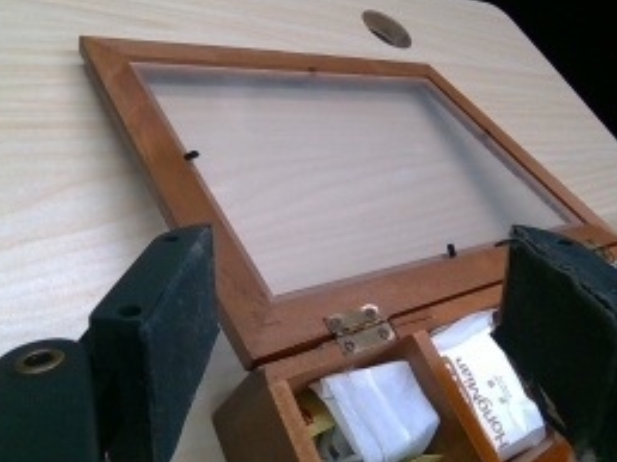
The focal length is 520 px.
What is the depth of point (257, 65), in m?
0.307
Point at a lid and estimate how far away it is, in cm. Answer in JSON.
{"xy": [362, 185], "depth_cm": 31.0}
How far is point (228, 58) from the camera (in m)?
0.297
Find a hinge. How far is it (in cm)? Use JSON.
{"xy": [362, 329], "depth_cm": 18.2}
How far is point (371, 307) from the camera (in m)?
0.192
